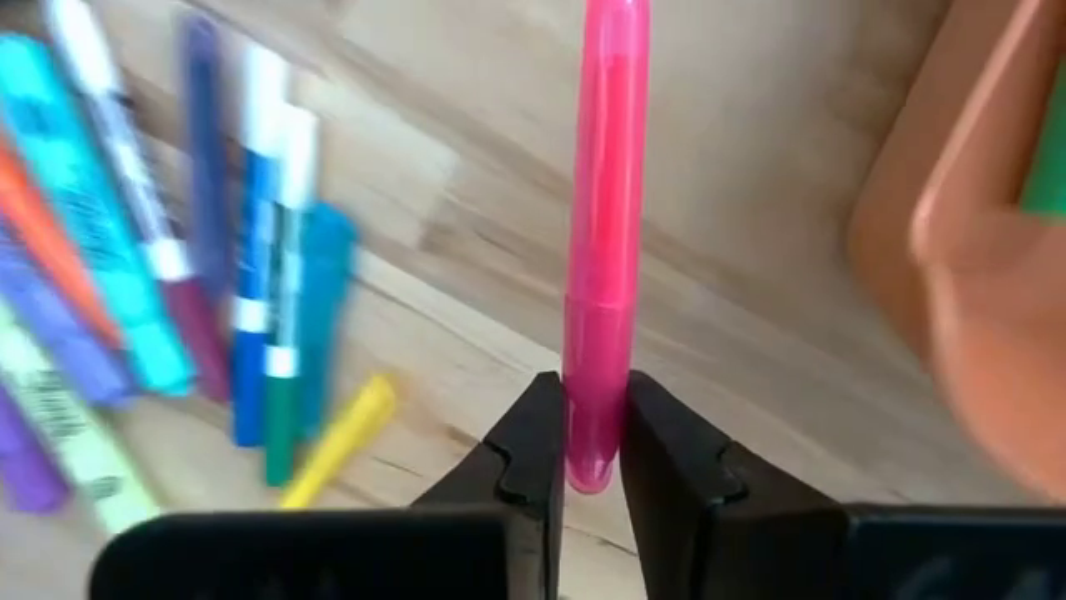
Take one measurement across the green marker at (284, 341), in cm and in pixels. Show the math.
Physical span ≈ 13.6 cm
Opposite edges: (277, 486), (298, 106)
Apparent span = √((298 − 277)² + (486 − 106)²) = 381 px
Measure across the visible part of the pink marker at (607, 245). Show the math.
Physical span ≈ 1.1 cm
Opposite edges: (571, 243), (638, 248)
Apparent span = √((638 − 571)² + (248 − 243)²) = 67 px
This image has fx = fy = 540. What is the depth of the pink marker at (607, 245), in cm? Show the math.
Distance = focal length × physical span ÷ apparent span = 540 × 1.1 ÷ 67 = 8.9 cm
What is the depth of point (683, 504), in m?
0.066
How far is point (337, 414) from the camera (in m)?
0.201
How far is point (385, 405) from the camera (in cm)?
19.4
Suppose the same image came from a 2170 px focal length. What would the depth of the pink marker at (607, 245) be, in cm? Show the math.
Distance = focal length × physical span ÷ apparent span = 2170 × 1.1 ÷ 67 = 35.6 cm
